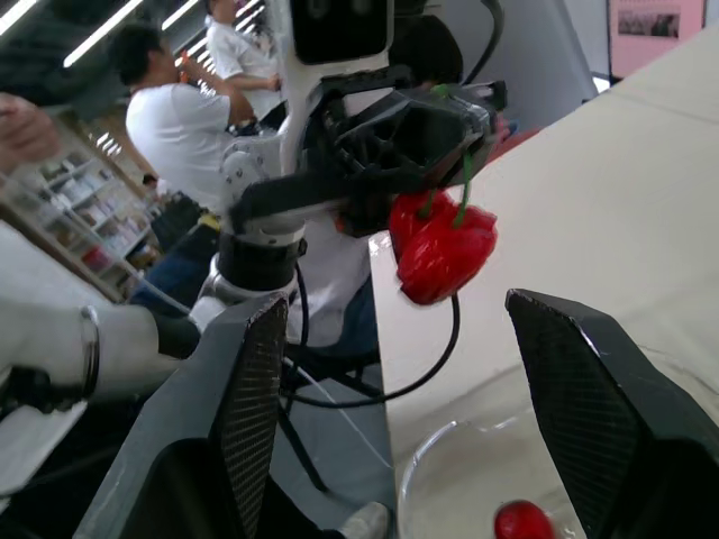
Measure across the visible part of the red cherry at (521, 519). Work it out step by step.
Real size ≈ 2.8 cm
Edges: (494, 519), (548, 519)
Size in the image = 548 − 494 = 54 px
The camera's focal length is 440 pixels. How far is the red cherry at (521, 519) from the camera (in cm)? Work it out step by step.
Depth = focal length × real size / size in the image = 440 × 2.8 / 54 = 22.8 cm
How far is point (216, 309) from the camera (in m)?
0.34
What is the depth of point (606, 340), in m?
0.07
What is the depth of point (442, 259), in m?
0.11
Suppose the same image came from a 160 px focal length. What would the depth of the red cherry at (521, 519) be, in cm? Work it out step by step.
Depth = focal length × real size / size in the image = 160 × 2.8 / 54 = 8.3 cm
